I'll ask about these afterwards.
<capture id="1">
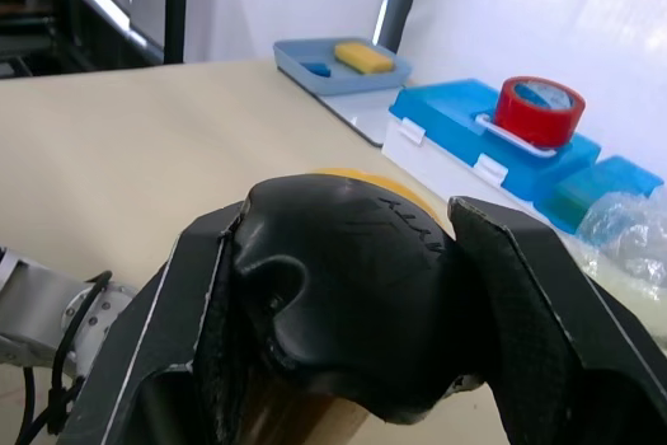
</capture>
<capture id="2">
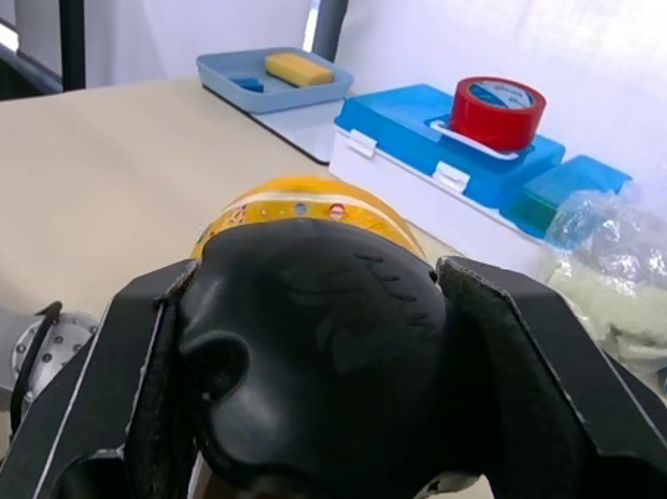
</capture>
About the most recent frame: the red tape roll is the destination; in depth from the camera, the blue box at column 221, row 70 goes closer
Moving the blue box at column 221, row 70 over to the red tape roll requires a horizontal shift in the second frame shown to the right.
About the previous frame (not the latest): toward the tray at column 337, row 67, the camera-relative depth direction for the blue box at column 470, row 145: farther
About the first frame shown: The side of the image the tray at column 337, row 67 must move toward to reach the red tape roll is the right.
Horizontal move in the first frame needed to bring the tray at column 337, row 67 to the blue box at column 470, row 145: right.
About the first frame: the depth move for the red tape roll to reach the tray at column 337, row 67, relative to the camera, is farther
